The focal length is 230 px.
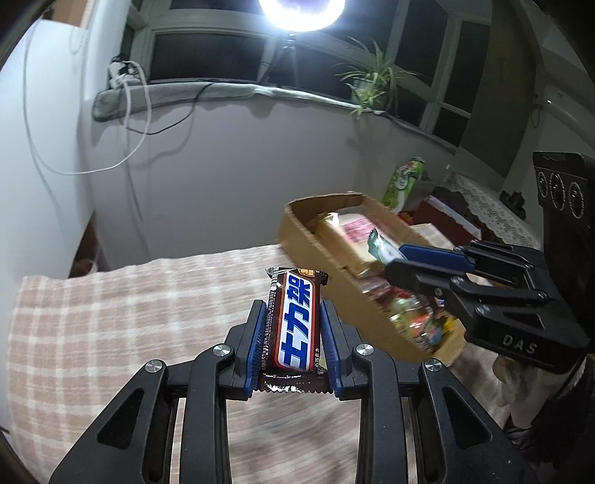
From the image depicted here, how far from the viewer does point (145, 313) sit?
0.187 meters

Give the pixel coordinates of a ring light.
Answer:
[301,11]

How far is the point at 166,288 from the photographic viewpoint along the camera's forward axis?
21.5 cm

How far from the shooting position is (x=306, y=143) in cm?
63.5

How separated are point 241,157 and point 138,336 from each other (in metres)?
0.531

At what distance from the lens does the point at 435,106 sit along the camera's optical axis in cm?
151.4

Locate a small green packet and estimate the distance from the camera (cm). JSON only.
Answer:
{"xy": [378, 248], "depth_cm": 15.4}

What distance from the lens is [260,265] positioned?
0.276 m

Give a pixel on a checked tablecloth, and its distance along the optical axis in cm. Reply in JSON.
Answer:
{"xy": [111, 316], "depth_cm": 16.9}

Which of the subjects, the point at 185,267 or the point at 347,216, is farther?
the point at 347,216

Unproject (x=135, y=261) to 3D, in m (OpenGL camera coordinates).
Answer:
(-0.525, -0.044, -0.629)

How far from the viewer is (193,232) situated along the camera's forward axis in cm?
66.3

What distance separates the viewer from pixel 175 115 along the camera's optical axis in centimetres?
43.0

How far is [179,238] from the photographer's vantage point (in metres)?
0.654

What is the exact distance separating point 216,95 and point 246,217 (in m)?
0.388

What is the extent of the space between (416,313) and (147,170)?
2.115 ft

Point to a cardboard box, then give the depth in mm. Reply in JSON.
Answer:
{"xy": [308, 237], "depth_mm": 234}

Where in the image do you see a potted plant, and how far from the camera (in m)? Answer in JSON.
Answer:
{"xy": [372, 83], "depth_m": 0.536}

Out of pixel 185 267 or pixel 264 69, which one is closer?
pixel 185 267

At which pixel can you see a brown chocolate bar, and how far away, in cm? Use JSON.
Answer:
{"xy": [296, 327], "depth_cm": 10.9}

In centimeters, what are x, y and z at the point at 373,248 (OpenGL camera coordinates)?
(5.8, -0.1, -15.8)

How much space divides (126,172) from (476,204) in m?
1.504
